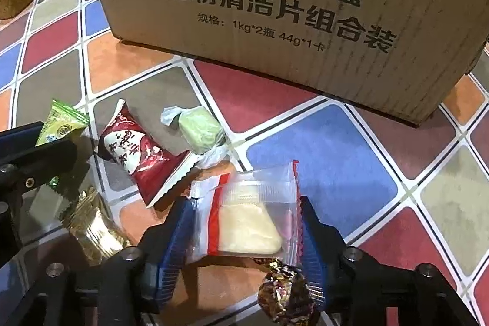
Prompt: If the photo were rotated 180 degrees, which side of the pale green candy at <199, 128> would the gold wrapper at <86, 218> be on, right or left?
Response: Right

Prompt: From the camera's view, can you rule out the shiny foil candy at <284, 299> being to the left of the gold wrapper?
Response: Yes

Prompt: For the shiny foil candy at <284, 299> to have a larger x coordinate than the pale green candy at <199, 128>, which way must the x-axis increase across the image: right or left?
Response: Right

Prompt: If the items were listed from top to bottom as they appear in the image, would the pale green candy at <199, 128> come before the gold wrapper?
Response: Yes

